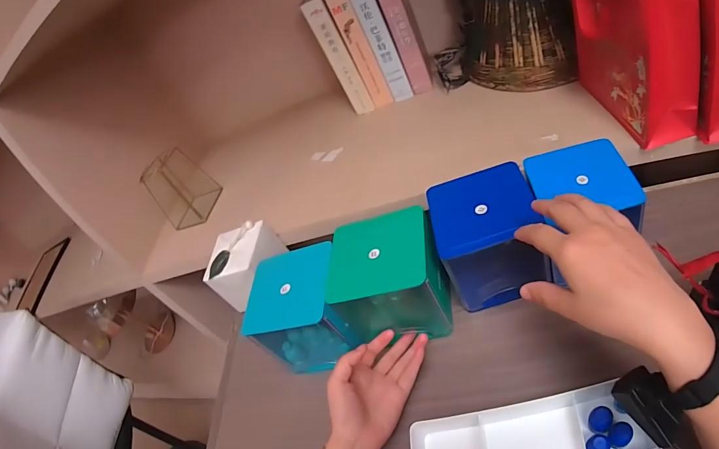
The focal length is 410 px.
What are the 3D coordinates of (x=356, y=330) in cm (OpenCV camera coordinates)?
(-0.5, 14.4, 54.0)

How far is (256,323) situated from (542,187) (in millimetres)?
373

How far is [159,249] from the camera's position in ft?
2.774

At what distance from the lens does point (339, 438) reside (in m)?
0.386

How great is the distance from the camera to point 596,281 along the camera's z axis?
239mm

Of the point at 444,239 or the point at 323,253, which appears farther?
the point at 323,253

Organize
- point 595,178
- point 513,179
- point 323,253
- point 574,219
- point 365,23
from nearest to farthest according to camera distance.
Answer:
point 574,219, point 595,178, point 513,179, point 323,253, point 365,23

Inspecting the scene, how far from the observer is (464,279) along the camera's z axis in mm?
516

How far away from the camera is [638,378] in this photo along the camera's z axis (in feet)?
0.774

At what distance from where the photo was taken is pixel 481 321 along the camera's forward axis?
1.591ft

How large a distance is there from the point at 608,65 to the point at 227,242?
65.0 centimetres

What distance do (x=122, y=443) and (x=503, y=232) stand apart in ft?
2.863

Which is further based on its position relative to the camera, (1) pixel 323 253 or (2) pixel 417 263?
(1) pixel 323 253

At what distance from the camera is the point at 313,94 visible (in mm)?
862

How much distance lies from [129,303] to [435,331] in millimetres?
1209

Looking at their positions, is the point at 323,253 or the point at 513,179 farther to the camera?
the point at 323,253

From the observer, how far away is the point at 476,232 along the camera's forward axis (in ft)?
1.410

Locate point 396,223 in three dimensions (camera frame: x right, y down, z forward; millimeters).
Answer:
(45, -2, 486)

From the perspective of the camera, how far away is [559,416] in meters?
0.352

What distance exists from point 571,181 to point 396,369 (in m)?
0.301

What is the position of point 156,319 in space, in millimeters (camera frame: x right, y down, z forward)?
(-835, 366, 1469)

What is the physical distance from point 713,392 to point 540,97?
0.562m

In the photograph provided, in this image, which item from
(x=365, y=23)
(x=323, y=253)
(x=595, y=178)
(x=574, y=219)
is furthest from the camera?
(x=365, y=23)
